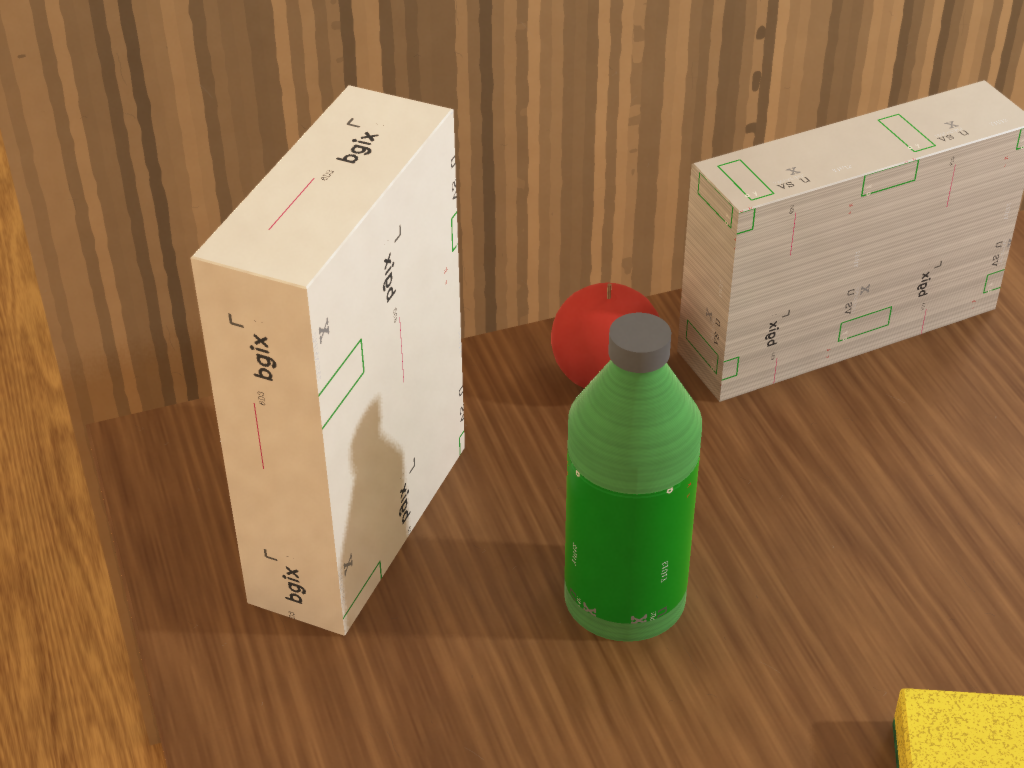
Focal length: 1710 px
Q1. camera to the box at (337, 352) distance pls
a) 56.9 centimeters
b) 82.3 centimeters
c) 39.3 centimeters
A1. b

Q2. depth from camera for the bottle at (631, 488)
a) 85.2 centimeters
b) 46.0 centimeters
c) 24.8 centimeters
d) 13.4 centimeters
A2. a

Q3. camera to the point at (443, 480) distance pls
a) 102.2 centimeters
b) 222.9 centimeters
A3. a

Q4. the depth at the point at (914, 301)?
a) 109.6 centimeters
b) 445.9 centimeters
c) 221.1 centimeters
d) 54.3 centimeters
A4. a

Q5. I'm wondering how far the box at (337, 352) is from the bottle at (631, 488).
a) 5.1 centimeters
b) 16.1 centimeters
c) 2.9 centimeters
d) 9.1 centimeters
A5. b

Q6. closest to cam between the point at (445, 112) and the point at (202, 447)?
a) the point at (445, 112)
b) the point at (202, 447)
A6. a

